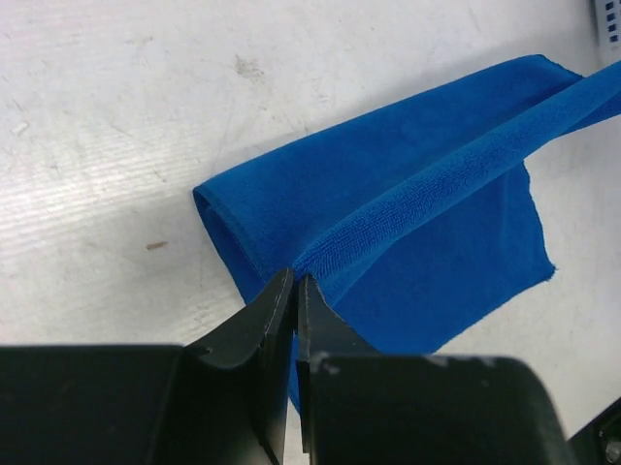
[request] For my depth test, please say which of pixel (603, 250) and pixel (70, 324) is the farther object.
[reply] pixel (603, 250)
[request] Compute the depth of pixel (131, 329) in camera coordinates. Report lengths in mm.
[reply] roughly 232 millimeters
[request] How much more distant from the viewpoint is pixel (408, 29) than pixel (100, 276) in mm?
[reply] roughly 79 millimeters
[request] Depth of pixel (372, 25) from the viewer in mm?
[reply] roughly 288 millimeters
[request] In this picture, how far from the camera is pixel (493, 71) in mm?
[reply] roughly 312 millimeters
